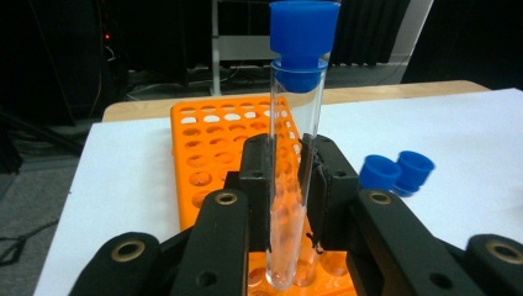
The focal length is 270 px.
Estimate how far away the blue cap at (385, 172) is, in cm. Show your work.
True size ≈ 1.6 cm
Endpoints: (362, 171), (400, 174)
Size in pixels = sqrt((400 - 362)^2 + (174 - 171)^2) = 38 px
Distance = focal length * true size / size in pixels = 270 * 1.6 / 38 = 11.4 cm
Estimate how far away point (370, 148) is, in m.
0.346
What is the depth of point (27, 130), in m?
1.099
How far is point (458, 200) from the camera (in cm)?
28.2
